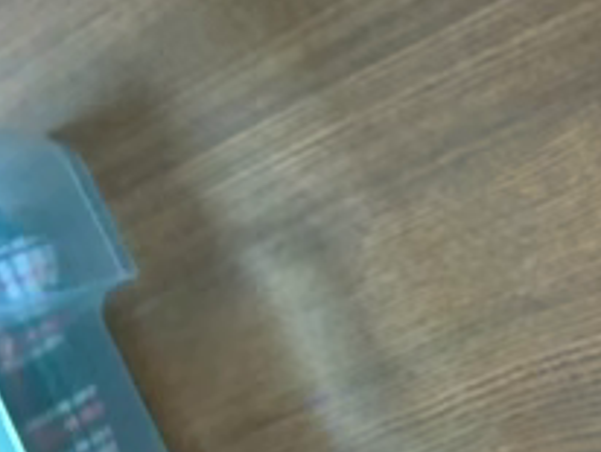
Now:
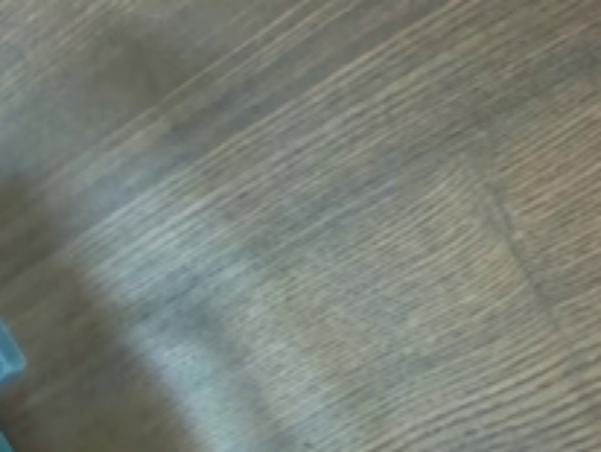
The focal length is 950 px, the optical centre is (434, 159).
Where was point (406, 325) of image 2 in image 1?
[522, 266]
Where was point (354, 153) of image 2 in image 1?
[485, 94]
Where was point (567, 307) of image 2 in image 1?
out of view
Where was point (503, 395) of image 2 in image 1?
out of view
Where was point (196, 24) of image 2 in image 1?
out of view
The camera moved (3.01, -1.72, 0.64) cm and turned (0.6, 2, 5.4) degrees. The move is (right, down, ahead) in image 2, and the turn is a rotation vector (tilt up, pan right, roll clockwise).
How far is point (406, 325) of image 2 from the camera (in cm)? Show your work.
Same point in image 1: (522, 266)
Lens distortion: small
With the camera's turn undone = (522, 266) rotated by (-0.6, -2, -5.4) degrees = (499, 269)
Disparity in x = 499 − 406 = 93 px
Pixels from centre = 499 − 434 = 65 px
Depth = (focal length × move right − pixels from centre × move ahead) ÷ disparity = (950 × 3.01 − 65 × 0.64) ÷ 93 = (2859.5 − 41.6) ÷ 93 = 2817.9 ÷ 93 = 30.3 cm
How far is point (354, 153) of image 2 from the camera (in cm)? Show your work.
Same point in image 1: (485, 94)
Lens distortion: small
With the camera's turn undone = (485, 94) rotated by (-0.6, -2, -5.4) degrees = (446, 101)
Disparity in x = 446 − 354 = 92 px
Pixels from centre = 446 − 434 = 12 px
Depth = (focal length × move right − pixels from centre × move ahead) ÷ disparity = (950 × 3.01 − 12 × 0.64) ÷ 92 = (2859.5 − 7.68) ÷ 92 = 2851.82 ÷ 92 = 31.0 cm
